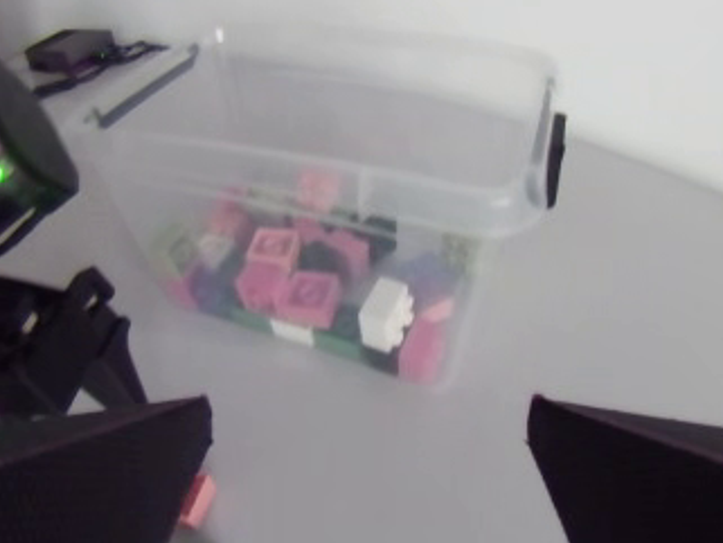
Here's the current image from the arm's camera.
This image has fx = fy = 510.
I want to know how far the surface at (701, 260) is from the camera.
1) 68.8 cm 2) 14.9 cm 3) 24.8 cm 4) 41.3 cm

4

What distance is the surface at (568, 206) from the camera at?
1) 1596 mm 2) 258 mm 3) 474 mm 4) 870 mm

3

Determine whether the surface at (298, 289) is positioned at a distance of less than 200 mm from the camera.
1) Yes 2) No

2

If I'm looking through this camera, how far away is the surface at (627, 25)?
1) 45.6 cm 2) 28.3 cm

1

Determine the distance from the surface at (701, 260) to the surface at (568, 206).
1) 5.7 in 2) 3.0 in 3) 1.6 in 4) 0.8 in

1

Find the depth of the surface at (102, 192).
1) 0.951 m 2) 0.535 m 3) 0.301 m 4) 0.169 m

2

